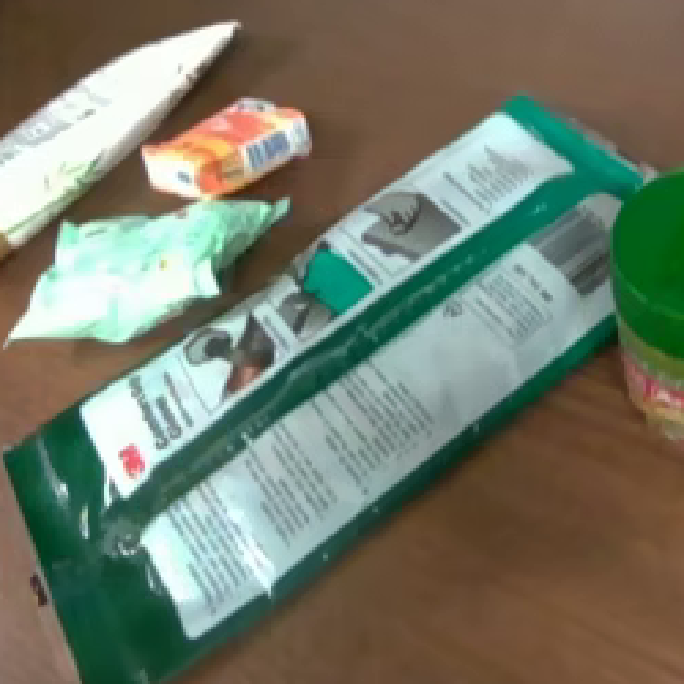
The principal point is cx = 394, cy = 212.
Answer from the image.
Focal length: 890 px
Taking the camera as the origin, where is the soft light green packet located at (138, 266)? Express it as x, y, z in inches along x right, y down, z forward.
(-4.7, 1.0, 16.2)
